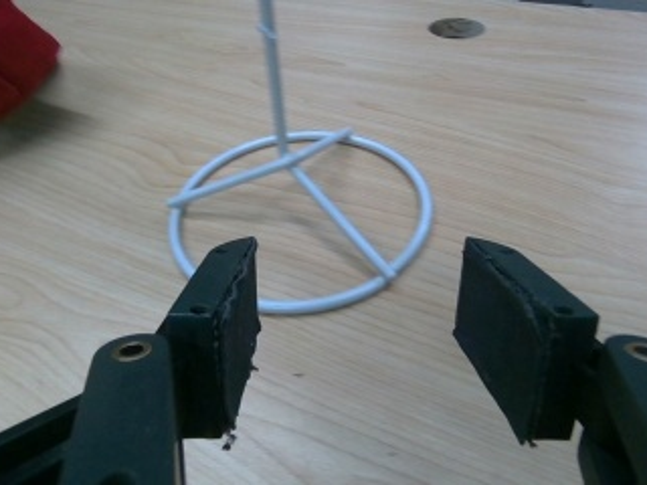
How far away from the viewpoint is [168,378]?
0.200ft

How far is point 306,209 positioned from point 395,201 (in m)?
0.047

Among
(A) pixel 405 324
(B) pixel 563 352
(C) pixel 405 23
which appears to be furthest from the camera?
(C) pixel 405 23

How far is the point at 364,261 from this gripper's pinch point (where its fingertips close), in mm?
91

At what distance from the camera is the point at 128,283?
0.665 ft

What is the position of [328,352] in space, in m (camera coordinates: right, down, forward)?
(0.002, 0.043, 0.171)

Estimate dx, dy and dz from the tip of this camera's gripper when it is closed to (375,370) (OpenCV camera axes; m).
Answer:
(0.011, 0.040, 0.052)

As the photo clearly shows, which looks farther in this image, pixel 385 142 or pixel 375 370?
pixel 385 142

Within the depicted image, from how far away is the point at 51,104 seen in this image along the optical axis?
1.104 ft

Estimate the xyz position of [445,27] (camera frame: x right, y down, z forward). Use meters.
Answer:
(0.110, -0.193, 0.393)

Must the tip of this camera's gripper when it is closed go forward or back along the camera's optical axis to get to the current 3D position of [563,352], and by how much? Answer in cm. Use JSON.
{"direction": "back", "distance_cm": 4.1}

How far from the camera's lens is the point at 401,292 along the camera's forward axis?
18.9 cm

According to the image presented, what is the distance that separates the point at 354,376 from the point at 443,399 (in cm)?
3.2

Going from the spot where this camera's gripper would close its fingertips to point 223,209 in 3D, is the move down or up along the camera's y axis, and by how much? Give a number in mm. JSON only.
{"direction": "up", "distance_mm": 26}

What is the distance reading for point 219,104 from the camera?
1.043 feet

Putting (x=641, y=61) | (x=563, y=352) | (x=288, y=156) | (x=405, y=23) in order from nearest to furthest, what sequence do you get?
(x=563, y=352) < (x=288, y=156) < (x=641, y=61) < (x=405, y=23)

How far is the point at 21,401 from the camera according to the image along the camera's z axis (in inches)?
6.49

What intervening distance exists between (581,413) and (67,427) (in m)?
0.081

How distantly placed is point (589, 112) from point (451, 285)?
17.7 cm

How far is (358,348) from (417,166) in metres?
0.122

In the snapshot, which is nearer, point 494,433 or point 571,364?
point 571,364

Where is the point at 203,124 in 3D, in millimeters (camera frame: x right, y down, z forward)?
(-82, -81, 299)

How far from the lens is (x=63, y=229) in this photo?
23.3cm

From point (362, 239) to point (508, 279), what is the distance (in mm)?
115

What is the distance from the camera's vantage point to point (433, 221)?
219 mm

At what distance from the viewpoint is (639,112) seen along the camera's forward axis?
0.910 feet

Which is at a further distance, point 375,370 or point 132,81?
point 132,81
